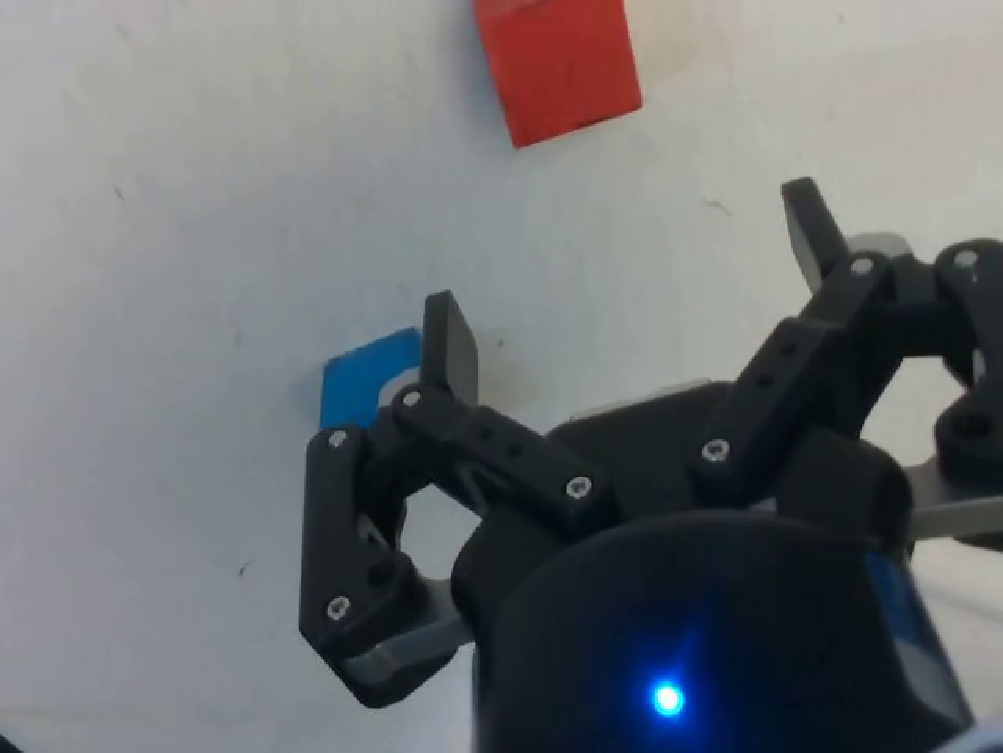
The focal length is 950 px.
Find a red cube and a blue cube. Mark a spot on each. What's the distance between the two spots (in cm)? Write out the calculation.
Red cube: pixel (560, 65), depth ≈ 33.1 cm
Blue cube: pixel (362, 375), depth ≈ 44.3 cm
Difference across the image ≈ 13.5 cm
Depth difference = 44.3 - 33.1 = 11.2 cm
Straight-line distance = √(difference across the image² + depth difference²) = √(13.5² + 11.2²) = 17.5 cm
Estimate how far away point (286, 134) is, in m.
0.390
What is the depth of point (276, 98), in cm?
38.0
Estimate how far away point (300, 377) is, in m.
0.473
